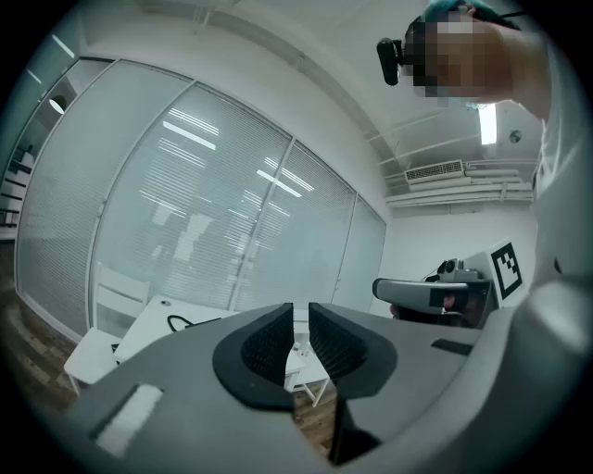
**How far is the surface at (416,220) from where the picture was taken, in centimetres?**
202.6 cm

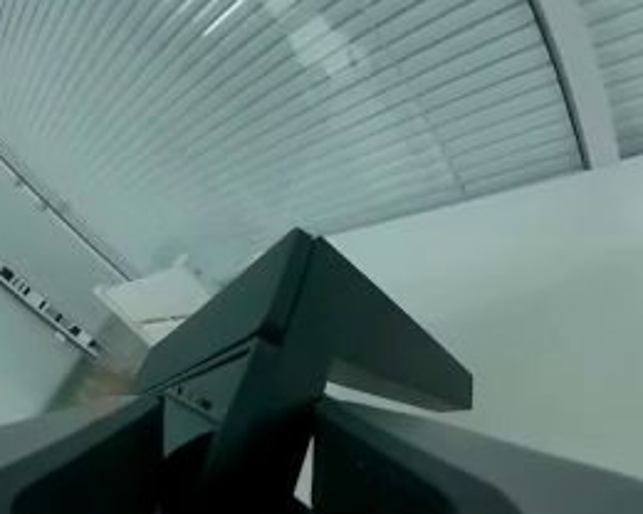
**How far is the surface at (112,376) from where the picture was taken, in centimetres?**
242.2 cm

